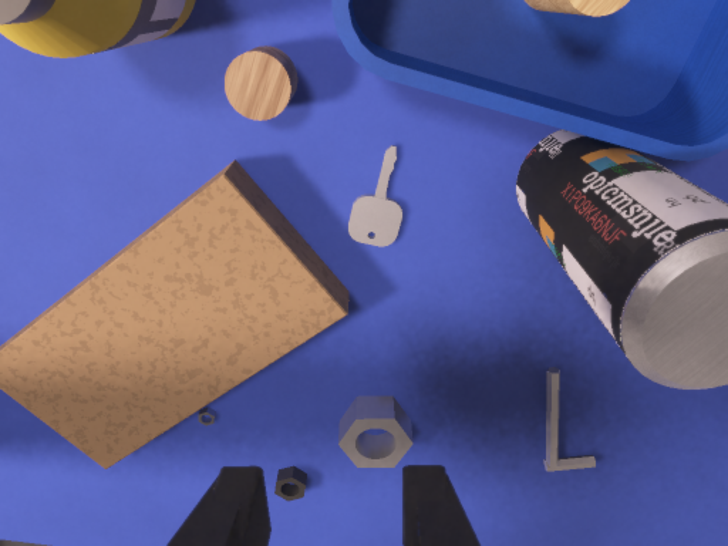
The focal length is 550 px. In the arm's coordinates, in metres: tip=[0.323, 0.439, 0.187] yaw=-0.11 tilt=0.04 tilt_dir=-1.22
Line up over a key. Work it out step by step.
Key: pixel (377, 209)
Spot straight below the gripper: (354, 190)
Offset right in the image ≈ 0.012 m
Offset up in the image ≈ -0.010 m
Image right, in the arm's axes = (cos(yaw), sin(yaw)) = (cos(-0.11), sin(-0.11)) = (0.994, -0.110)
Image up, in the arm's axes = (-sin(yaw), cos(yaw)) = (0.110, 0.994)
Move = offset right × image right + offset up × image up = 0.012 × (0.994, -0.110) + (-0.010) × (0.110, 0.994) = (0.011, -0.011) m
Target = tip + move = (0.323, 0.439) + (0.011, -0.011) = (0.334, 0.428) m
Distance to move = √(0.011² + (-0.011)²) = 0.016 m
Lined up already (within 0.02 m)? 0.016 < 0.02, so yes
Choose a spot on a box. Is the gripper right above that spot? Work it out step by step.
Box: pixel (172, 320)
Spot straight below the gripper: (354, 190)
Offset right in the image ≈ -0.093 m
Offset up in the image ≈ -0.059 m
Image right, in the arm's axes = (cos(yaw), sin(yaw)) = (cos(-0.11), sin(-0.11)) = (0.994, -0.110)
Image up, in the arm's axes = (-sin(yaw), cos(yaw)) = (0.110, 0.994)
Move = offset right × image right + offset up × image up = -0.093 × (0.994, -0.110) + (-0.059) × (0.110, 0.994) = (-0.099, -0.048) m
Target = tip + move = (0.323, 0.439) + (-0.099, -0.048) = (0.224, 0.391) m
Distance to move = √((-0.099)² + (-0.048)²) = 0.110 m
Lined up (within 0.02 m)? 0.110 ≥ 0.02, so no
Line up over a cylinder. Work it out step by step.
Cylinder: pixel (260, 83)
Spot straight below the gripper: (354, 190)
Offset right in the image ≈ -0.035 m
Offset up in the image ≈ 0.055 m
Image right, in the arm's axes = (cos(yaw), sin(yaw)) = (cos(-0.11), sin(-0.11)) = (0.994, -0.110)
Image up, in the arm's axes = (-sin(yaw), cos(yaw)) = (0.110, 0.994)
Move = offset right × image right + offset up × image up = -0.035 × (0.994, -0.110) + 0.055 × (0.110, 0.994) = (-0.029, 0.059) m
Target = tip + move = (0.323, 0.439) + (-0.029, 0.059) = (0.294, 0.498) m
Distance to move = √((-0.029)² + 0.059²) = 0.066 m
Lined up already (within 0.02 m)? 0.066 ≥ 0.02, so no
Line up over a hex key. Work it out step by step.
Hex key: pixel (553, 430)
Spot straight below the gripper: (354, 190)
Offset right in the image ≈ 0.118 m
Offset up in the image ≈ -0.154 m
Image right, in the arm's axes = (cos(yaw), sin(yaw)) = (cos(-0.11), sin(-0.11)) = (0.994, -0.110)
Image up, in the arm's axes = (-sin(yaw), cos(yaw)) = (0.110, 0.994)
Move = offset right × image right + offset up × image up = 0.118 × (0.994, -0.110) + (-0.154) × (0.110, 0.994) = (0.100, -0.166) m
Target = tip + move = (0.323, 0.439) + (0.100, -0.166) = (0.423, 0.273) m
Distance to move = √(0.100² + (-0.166)²) = 0.194 m
Lined up already (within 0.02 m)? 0.194 ≥ 0.02, so no
